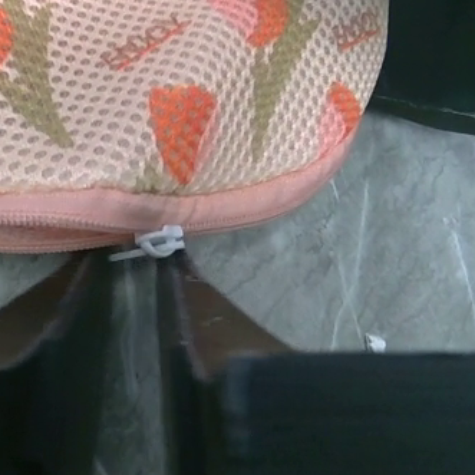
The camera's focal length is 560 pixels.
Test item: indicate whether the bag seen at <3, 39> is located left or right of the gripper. Left, that's it.
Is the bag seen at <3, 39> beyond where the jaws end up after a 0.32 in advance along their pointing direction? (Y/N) Y.
